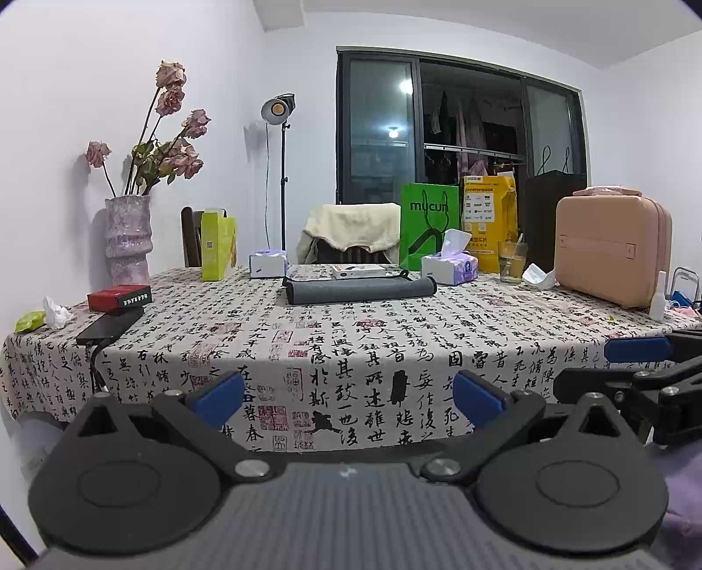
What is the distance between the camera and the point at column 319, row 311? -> I'd say 554 millimeters.
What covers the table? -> A cloth printed with Chinese calligraphy
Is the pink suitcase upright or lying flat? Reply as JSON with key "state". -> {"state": "upright"}
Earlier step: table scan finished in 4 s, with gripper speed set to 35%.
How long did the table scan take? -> 4 s
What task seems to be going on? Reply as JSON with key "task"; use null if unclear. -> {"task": null}
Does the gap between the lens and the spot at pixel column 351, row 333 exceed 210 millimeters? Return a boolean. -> True
